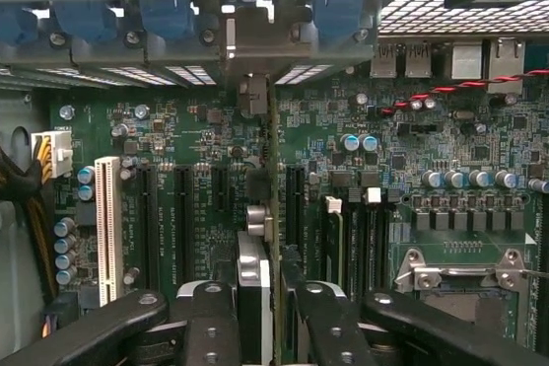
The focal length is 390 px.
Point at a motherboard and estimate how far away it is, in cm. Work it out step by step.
Position in the image: (414, 198)
Edge pixels: (54, 183), (541, 213)
Size in pixels = √((541 - 54)² + (213 - 183)²) = 488 px
Physical size ≈ 27.4 cm
Distance from the camera = focal length · physical size / size in pixels = 390 · 27.4 / 488 = 21.9 cm
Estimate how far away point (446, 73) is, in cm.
18.9
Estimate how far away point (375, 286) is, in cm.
21.7
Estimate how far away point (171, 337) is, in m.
0.093
